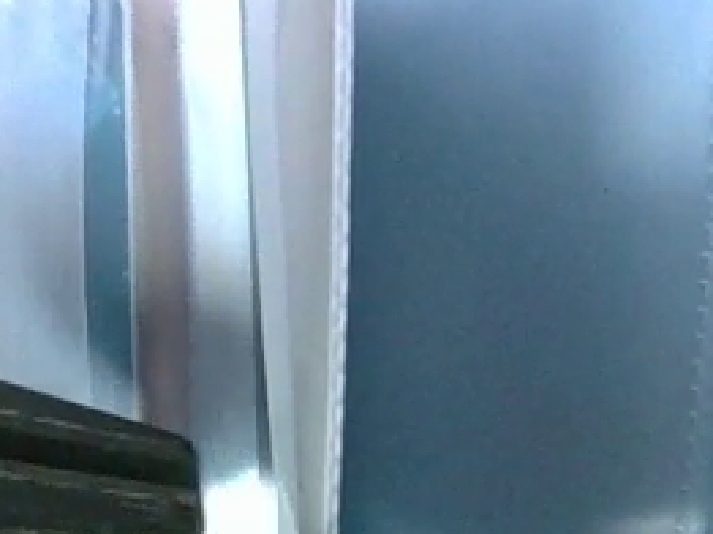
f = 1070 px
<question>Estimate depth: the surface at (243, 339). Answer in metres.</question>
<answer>It's about 0.117 metres away.</answer>
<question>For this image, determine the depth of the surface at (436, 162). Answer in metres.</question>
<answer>Close to 0.098 metres.</answer>
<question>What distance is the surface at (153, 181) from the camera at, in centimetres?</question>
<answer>Roughly 12.2 centimetres.</answer>
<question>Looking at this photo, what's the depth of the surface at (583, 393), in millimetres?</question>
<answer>Looks like 94 millimetres.</answer>
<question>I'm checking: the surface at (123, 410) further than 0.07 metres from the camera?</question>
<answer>yes</answer>
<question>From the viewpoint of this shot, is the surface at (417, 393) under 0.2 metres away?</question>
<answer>yes</answer>
